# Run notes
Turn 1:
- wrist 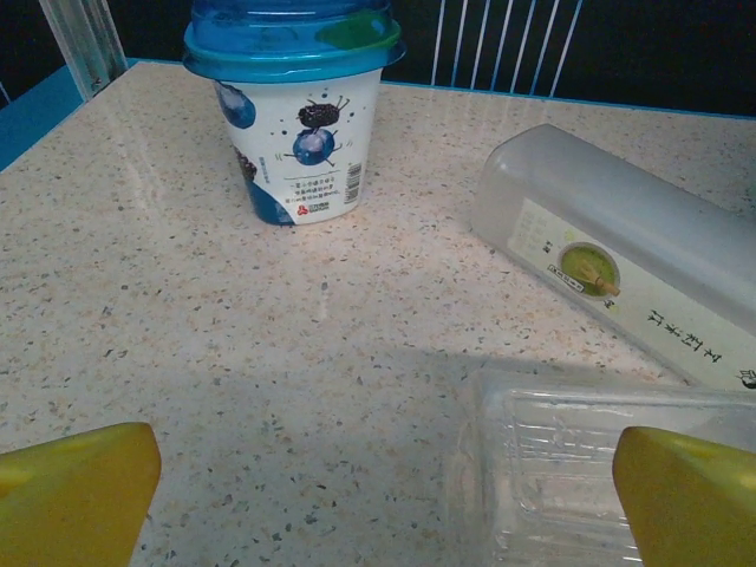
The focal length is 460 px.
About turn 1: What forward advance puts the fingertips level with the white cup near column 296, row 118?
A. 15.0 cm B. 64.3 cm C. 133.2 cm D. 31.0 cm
A.
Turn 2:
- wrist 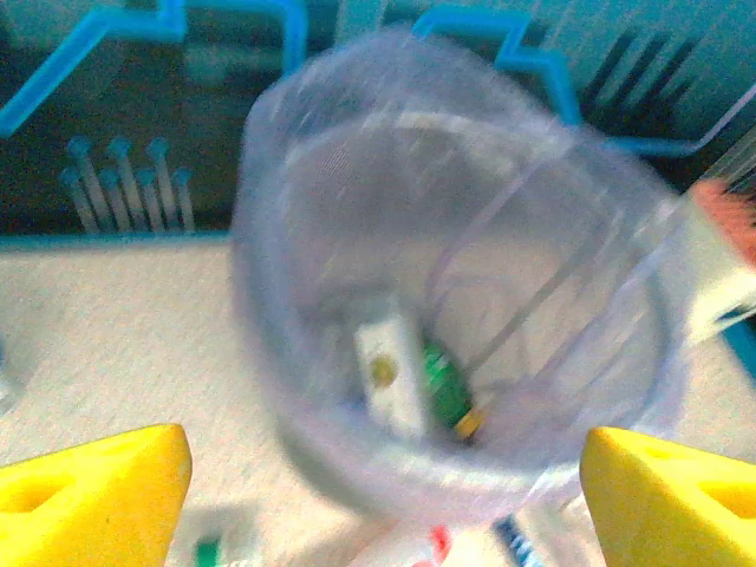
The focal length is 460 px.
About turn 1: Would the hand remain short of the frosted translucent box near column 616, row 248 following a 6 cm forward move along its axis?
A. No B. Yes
B.
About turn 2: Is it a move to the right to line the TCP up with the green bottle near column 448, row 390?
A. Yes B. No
A.
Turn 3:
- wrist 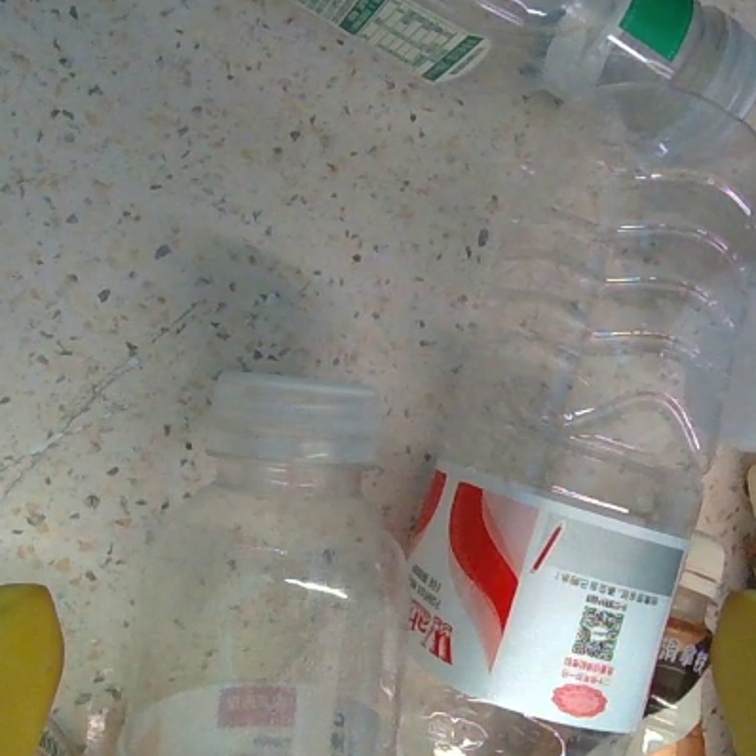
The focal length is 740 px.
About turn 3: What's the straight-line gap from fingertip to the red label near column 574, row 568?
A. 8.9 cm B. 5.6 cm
A.
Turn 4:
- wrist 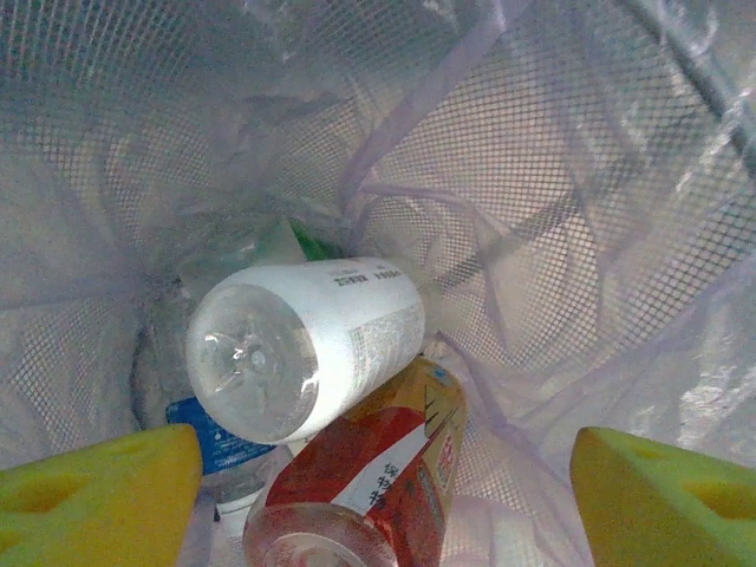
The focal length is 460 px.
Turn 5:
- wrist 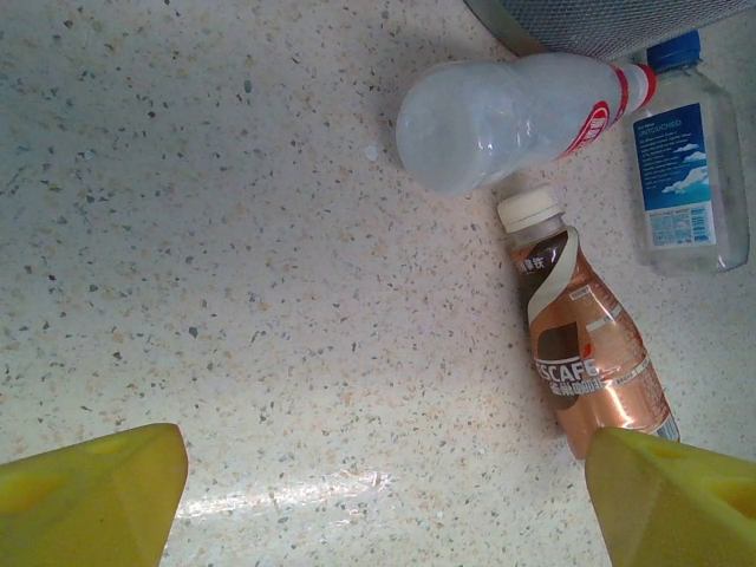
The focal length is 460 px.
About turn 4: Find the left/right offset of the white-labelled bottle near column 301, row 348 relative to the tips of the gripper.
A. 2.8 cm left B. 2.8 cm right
A.
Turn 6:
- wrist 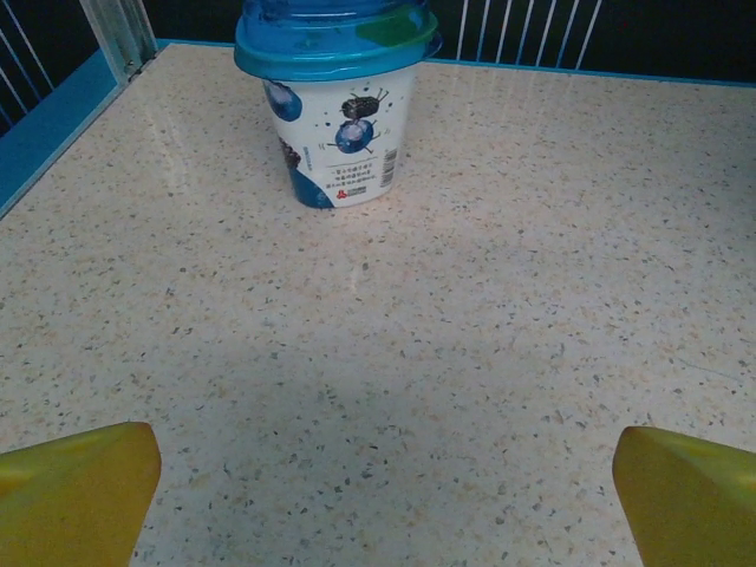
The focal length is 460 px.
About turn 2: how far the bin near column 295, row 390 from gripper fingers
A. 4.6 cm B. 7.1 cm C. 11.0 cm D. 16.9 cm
C.
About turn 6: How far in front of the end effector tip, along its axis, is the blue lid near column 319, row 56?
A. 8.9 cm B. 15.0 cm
B.
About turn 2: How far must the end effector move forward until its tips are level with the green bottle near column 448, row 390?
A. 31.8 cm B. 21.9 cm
A.
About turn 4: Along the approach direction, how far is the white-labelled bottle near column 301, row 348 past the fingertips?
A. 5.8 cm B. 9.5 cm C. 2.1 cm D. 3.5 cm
A.
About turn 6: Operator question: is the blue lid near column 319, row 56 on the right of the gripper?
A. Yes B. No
B.
